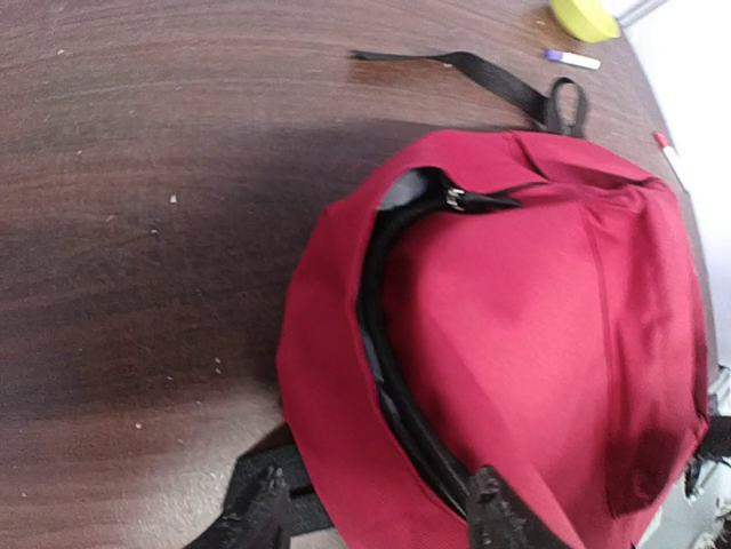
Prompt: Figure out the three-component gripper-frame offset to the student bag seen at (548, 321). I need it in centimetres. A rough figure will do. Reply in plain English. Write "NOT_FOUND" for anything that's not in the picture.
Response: Looks like 8 centimeters to the right, 0 centimeters up and 8 centimeters forward.

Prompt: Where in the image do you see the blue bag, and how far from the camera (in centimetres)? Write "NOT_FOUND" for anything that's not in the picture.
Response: NOT_FOUND

